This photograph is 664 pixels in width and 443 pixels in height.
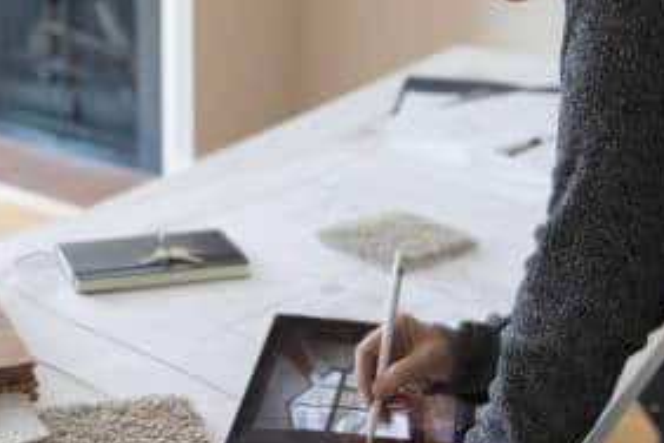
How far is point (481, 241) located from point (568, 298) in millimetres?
644

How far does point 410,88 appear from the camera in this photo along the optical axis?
2032 mm

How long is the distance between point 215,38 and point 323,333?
2.56m

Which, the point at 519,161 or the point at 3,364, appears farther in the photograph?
the point at 519,161

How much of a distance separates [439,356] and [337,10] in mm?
2983

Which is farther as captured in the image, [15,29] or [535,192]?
[15,29]

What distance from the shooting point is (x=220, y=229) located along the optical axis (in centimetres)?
139

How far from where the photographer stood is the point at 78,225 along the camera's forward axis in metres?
1.40

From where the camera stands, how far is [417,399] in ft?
3.38

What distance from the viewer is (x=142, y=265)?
1.26 meters

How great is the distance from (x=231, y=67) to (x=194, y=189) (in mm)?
2194

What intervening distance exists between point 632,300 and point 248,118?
3.13 meters

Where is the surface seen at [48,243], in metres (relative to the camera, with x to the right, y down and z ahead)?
(-0.32, 0.03, 1.33)

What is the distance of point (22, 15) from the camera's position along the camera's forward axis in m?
3.99

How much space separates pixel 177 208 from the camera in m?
1.48

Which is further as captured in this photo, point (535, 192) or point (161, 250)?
point (535, 192)

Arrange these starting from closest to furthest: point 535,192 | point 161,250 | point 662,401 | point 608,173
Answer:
point 608,173
point 161,250
point 535,192
point 662,401

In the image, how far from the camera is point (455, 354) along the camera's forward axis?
1063 mm

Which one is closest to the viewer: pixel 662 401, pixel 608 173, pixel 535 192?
pixel 608 173

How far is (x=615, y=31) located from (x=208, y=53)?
115 inches

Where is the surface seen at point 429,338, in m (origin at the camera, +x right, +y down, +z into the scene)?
(0.09, 0.10, 1.07)

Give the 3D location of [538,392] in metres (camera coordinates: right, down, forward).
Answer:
(0.13, 0.11, 0.79)

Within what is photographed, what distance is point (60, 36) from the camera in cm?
390
